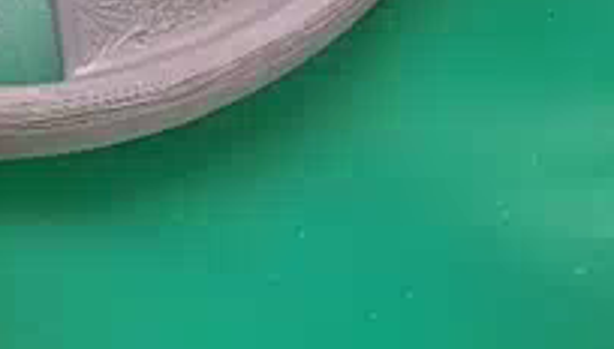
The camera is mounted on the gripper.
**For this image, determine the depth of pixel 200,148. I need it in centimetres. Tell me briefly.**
Relative to the camera, pixel 200,148 sits at a depth of 20.9 cm.

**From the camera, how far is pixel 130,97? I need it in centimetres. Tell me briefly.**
The camera sees pixel 130,97 at a depth of 14.6 cm.

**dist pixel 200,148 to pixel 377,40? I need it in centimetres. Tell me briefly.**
The distance of pixel 200,148 from pixel 377,40 is about 7.4 cm.

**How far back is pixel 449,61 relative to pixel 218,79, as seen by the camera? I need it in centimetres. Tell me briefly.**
Pixel 449,61 sits deeper in the scene than pixel 218,79, by 8.6 cm.

